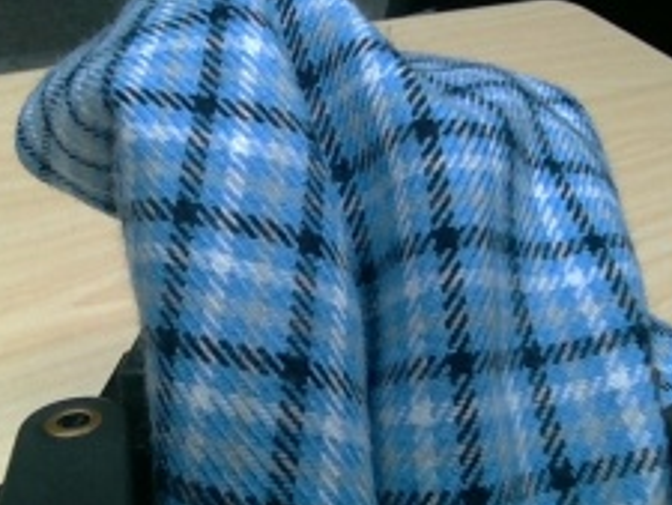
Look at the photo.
**Camera distance of the spot at pixel (589, 70)?**
434 mm

**Which one's further back, the spot at pixel (37, 306) or the spot at pixel (225, 201)?**
the spot at pixel (37, 306)

**Camera distance of the spot at pixel (527, 434)?**
63 mm

**Find the depth of the spot at pixel (353, 210).**
63 mm

